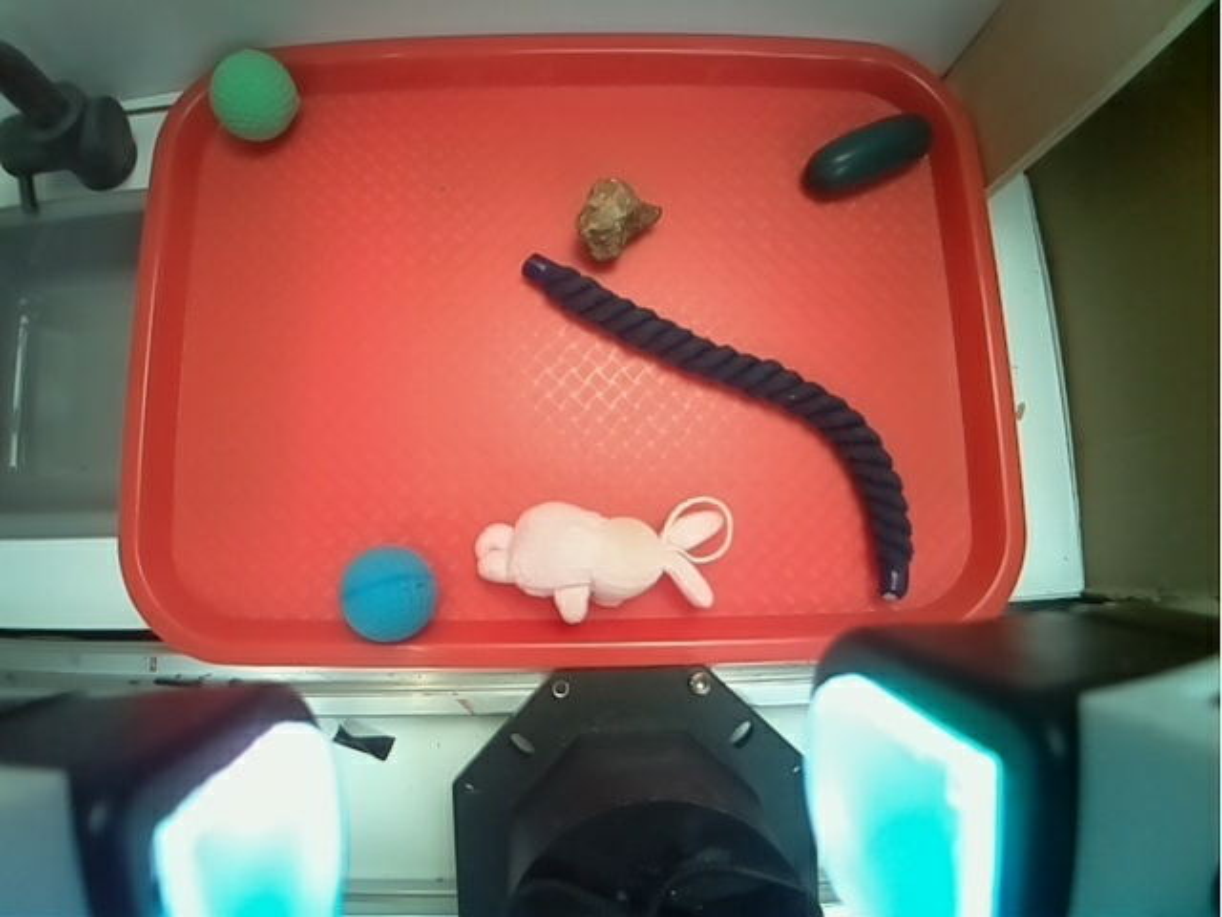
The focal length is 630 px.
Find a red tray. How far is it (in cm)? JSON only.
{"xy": [342, 342], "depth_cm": 29.0}
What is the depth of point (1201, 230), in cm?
21.2
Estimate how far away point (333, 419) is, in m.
0.288
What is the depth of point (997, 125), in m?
0.275
